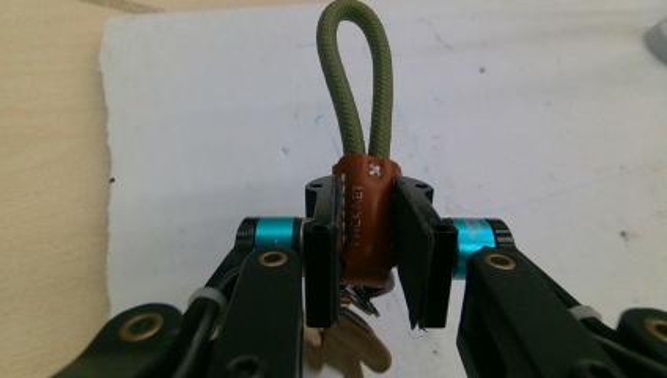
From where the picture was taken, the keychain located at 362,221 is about 10.4 centimetres away.
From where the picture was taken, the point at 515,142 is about 25.0 centimetres away.
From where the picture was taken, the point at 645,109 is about 29.1 centimetres away.
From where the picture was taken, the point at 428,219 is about 8.1 centimetres away.
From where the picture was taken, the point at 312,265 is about 7.9 centimetres away.
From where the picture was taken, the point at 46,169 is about 20.4 centimetres away.
